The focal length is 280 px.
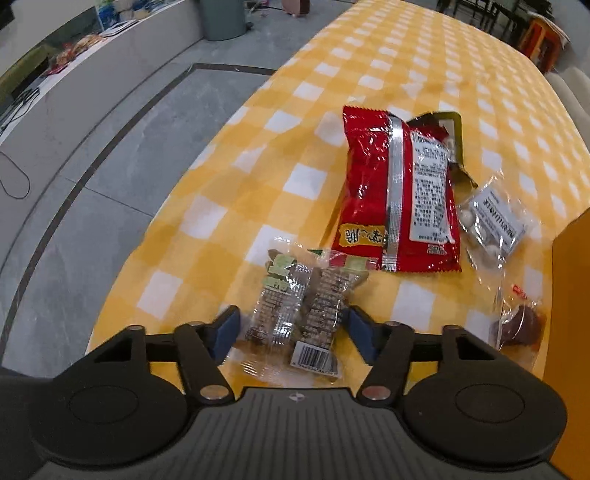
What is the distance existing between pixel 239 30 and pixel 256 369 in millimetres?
1636

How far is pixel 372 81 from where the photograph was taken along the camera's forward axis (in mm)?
280

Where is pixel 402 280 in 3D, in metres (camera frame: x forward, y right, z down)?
(0.171, 0.071, 0.026)

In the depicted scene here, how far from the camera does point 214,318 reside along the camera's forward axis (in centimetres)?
15.7

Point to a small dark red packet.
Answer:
(517, 325)

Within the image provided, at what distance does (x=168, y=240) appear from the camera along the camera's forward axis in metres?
0.180

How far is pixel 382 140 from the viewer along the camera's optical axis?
0.172 metres

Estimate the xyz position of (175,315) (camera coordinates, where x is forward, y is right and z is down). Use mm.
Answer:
(156, -75, 47)

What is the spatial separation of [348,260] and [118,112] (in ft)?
4.011

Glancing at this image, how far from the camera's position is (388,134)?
0.565 feet

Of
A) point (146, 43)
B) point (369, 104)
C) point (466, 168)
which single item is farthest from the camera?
point (146, 43)

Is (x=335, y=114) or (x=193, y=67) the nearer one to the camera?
(x=335, y=114)

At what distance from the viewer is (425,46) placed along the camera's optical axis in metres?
0.359

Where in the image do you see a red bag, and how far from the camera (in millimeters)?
(399, 192), 162 millimeters

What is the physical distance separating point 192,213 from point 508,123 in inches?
15.61

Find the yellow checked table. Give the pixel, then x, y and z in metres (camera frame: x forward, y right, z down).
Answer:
(258,185), at (0.204, -0.027, -0.041)

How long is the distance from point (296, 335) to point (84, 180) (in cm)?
99.2

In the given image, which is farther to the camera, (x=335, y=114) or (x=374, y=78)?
(x=374, y=78)

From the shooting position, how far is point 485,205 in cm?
17.9

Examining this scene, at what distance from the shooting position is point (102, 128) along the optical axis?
870mm
